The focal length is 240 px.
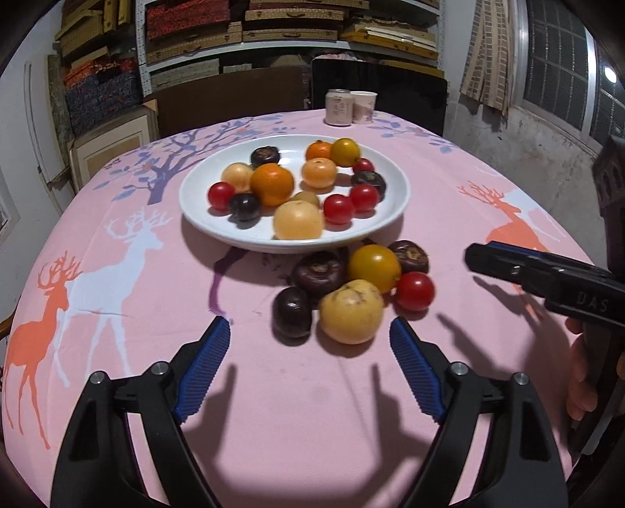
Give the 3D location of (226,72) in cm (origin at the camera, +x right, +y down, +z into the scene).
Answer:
(-45.7, -102.7, 98.0)

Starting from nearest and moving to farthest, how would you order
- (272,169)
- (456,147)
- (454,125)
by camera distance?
(272,169) → (456,147) → (454,125)

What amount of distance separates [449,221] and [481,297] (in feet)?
0.363

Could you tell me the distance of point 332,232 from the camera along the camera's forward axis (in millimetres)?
217

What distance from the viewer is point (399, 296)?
162 mm

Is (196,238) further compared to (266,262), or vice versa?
(196,238)

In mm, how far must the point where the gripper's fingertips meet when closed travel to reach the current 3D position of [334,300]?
19

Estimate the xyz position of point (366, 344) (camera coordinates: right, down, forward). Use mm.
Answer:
(39, 58, 151)

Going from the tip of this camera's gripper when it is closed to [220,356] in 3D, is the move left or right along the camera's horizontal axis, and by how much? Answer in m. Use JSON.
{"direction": "left", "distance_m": 0.041}

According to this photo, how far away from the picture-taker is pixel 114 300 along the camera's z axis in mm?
164

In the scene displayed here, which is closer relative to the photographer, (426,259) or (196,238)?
(426,259)

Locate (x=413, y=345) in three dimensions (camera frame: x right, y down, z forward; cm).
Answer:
(4.3, 3.6, 8.7)

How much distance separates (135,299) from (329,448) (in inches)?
7.45

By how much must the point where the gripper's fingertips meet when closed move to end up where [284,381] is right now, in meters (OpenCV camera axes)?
(-0.015, 0.041, 0.003)

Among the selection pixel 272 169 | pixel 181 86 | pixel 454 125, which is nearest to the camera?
pixel 272 169

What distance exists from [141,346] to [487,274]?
243mm

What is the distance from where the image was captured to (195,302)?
0.571 feet

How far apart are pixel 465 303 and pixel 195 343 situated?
0.199 meters

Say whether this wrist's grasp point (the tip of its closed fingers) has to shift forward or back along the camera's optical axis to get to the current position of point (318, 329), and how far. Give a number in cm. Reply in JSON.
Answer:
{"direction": "forward", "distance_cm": 3.0}

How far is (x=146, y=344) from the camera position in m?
0.141

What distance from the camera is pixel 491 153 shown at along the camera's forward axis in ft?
3.719

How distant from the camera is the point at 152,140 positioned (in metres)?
0.980

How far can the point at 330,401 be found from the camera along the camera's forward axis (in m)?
0.124

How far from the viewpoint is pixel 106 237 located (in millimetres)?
222

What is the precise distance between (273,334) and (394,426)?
0.100m

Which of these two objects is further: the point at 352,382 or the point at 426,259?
the point at 426,259

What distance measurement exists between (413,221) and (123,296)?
1.004 feet
